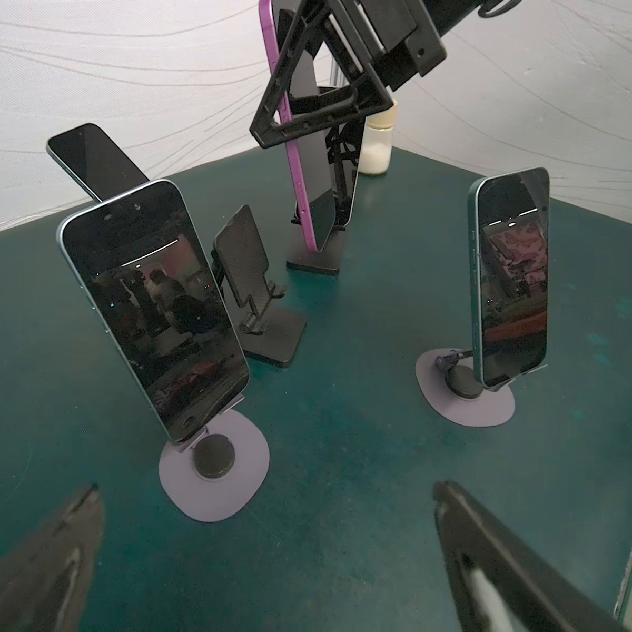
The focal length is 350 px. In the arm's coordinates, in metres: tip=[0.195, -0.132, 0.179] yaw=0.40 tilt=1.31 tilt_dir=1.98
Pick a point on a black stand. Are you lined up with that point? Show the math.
Black stand: at (261, 319)
Going straight down, the gripper lands at: (264, 631)
Error right in the picture ≈ -0.003 m
Error up in the picture ≈ 0.215 m
Picture right, in the arm's axes = (cos(yaw), sin(yaw)) = (cos(0.40), sin(0.40)) = (0.921, 0.389)
Picture up, in the arm's axes = (-sin(yaw), cos(yaw)) = (-0.389, 0.921)
Move = error right × picture right + error up × picture up = -0.003 × (0.921, 0.389) + 0.215 × (-0.389, 0.921) = (-0.086, 0.197) m
Target = tip + move = (0.195, -0.132) + (-0.086, 0.197) = (0.109, 0.065) m
Length of the move = √((-0.086)² + 0.197²) = 0.215 m
Lined up (within 0.02 m)? 0.215 ≥ 0.02, so no
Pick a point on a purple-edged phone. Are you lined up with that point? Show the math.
Purple-edged phone: at (307, 150)
Going straight down, the gripper lands at: (264, 631)
Error right in the picture ≈ 0.028 m
Error up in the picture ≈ 0.202 m
Picture right, in the arm's axes = (cos(yaw), sin(yaw)) = (cos(0.40), sin(0.40)) = (0.921, 0.389)
Picture up, in the arm's axes = (-sin(yaw), cos(yaw)) = (-0.389, 0.921)
Move = error right × picture right + error up × picture up = 0.028 × (0.921, 0.389) + 0.202 × (-0.389, 0.921) = (-0.053, 0.197) m
Target = tip + move = (0.195, -0.132) + (-0.053, 0.197) = (0.142, 0.065) m
Length of the move = √((-0.053)² + 0.197²) = 0.204 m
Lined up (within 0.02 m)? 0.204 ≥ 0.02, so no
